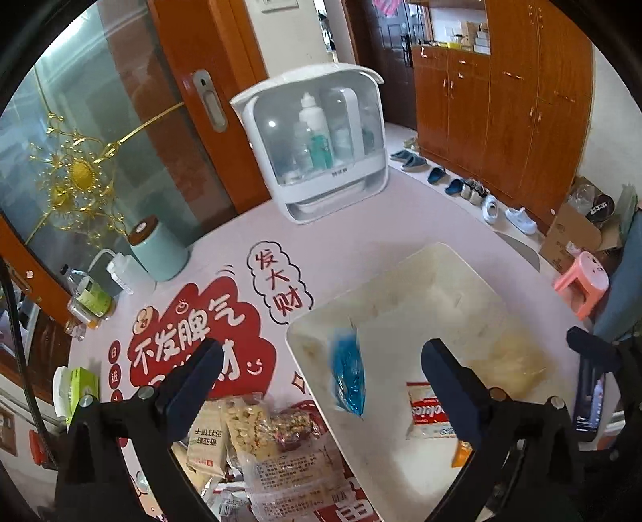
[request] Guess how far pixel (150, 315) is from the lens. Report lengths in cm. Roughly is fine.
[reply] 46 centimetres
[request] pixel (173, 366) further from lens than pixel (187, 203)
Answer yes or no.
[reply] No
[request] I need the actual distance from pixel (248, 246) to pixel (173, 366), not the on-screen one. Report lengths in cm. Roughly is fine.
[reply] 30 centimetres
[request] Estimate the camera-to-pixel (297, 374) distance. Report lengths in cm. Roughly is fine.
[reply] 33 centimetres
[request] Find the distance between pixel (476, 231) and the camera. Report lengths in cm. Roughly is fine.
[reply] 42 centimetres
